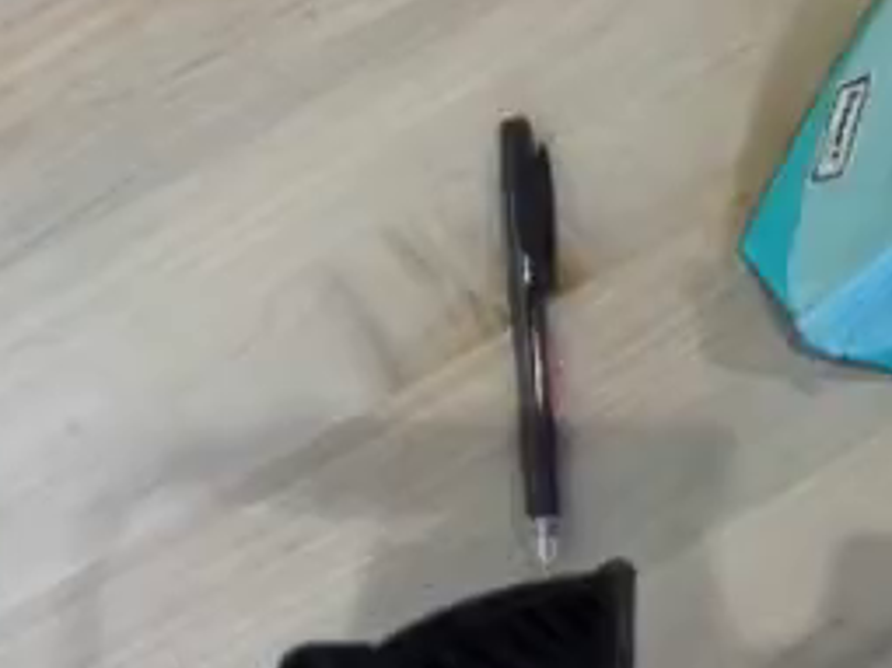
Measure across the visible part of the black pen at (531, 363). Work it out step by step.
Real size ≈ 14.0 cm
Edge pixels: (526, 120), (536, 557)
Apparent size = √((536 - 526)² + (557 - 120)²) = 437 px
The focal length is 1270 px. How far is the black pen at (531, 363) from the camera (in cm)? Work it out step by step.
Depth = focal length × real size / apparent size = 1270 × 14.0 / 437 = 40.7 cm
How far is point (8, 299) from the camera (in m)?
0.390
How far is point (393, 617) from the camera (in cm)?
40.4
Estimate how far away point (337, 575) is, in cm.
40.2
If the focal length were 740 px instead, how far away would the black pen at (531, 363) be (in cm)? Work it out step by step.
Depth = focal length × real size / apparent size = 740 × 14.0 / 437 = 23.7 cm
